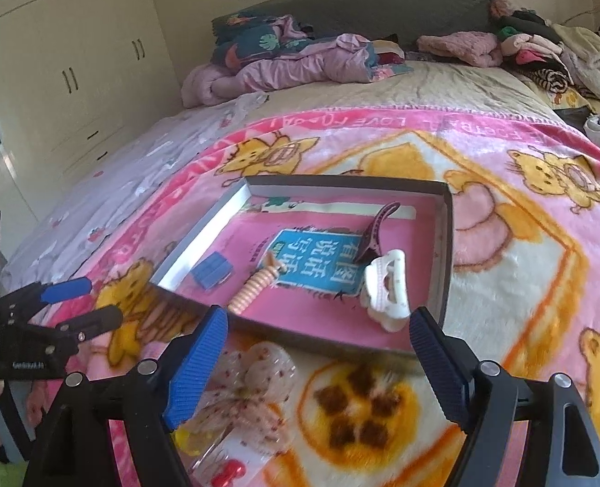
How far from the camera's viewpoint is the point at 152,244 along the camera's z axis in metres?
0.428

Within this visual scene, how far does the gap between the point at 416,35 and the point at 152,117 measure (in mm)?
2340

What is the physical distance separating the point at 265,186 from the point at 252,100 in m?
0.820

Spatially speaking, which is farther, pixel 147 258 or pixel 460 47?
pixel 460 47

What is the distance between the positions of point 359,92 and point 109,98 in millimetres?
2163

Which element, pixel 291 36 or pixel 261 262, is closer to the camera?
pixel 261 262

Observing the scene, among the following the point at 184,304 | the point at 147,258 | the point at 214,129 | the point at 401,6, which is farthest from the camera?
the point at 401,6

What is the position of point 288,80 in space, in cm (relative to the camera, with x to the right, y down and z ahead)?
(-6.4, -77.8, 119.0)

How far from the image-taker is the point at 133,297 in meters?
0.329

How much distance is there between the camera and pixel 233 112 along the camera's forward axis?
0.965 m

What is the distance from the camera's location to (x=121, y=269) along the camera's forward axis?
1.298 ft

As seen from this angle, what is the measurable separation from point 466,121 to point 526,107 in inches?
13.11

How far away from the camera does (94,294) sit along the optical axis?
0.376m

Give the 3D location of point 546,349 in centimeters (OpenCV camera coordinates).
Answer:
(20.6, 9.2, 15.8)

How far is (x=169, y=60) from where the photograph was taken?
7.303ft

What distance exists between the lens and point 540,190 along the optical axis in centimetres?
30.1

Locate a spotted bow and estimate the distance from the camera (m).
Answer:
[252,390], 0.191 m

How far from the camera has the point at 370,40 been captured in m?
1.487
